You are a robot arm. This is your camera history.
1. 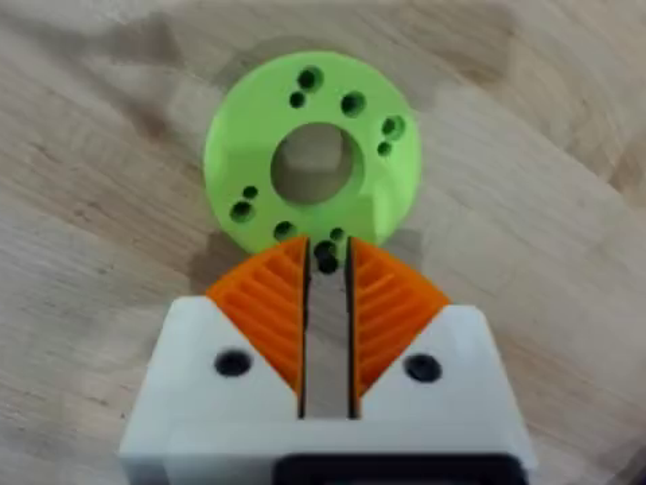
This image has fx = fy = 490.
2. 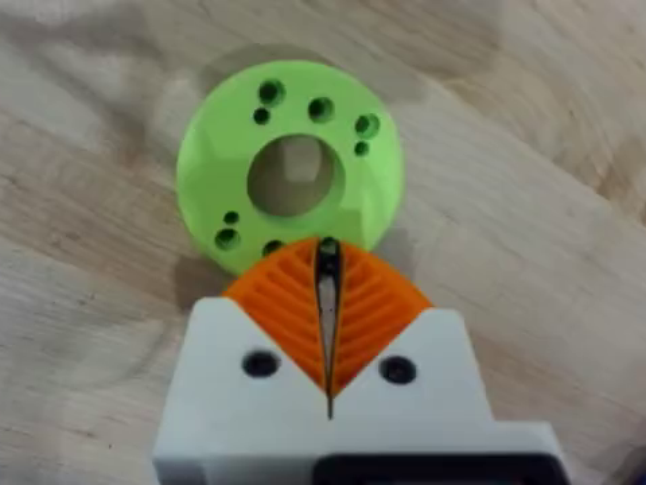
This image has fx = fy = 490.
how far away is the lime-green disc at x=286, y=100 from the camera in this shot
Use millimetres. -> approximately 192 mm
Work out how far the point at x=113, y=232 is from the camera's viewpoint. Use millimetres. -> approximately 200 mm
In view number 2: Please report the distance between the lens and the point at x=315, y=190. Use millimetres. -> approximately 208 mm
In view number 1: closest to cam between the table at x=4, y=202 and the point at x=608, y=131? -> the table at x=4, y=202
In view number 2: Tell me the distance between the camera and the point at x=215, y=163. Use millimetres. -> approximately 193 mm
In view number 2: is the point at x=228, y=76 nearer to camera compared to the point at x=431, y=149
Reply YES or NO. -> YES
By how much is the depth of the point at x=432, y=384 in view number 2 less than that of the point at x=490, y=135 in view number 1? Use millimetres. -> 114 mm
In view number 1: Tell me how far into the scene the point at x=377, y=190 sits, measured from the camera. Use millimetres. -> approximately 206 mm
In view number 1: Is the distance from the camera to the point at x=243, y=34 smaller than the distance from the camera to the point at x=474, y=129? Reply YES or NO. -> YES
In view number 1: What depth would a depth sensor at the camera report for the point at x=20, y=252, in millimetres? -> approximately 205 mm
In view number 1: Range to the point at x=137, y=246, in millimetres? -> approximately 214 mm
